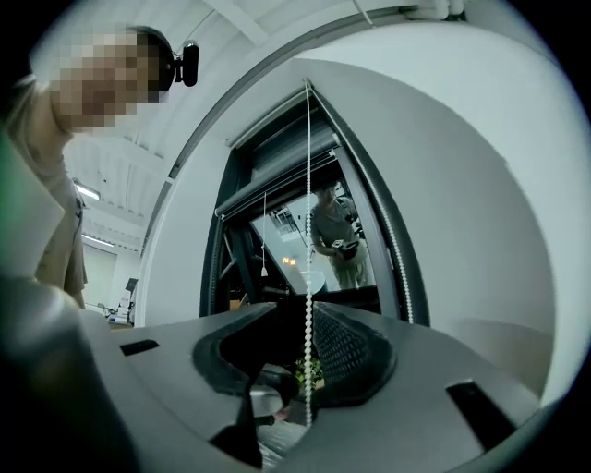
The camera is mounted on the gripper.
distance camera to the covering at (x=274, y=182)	55.2 centimeters
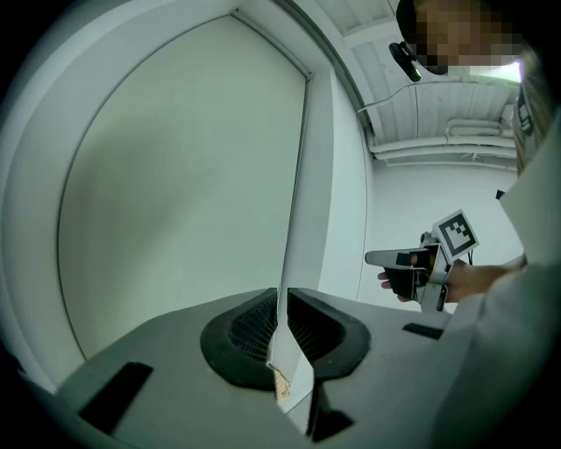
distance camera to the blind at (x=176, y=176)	28.9 centimeters
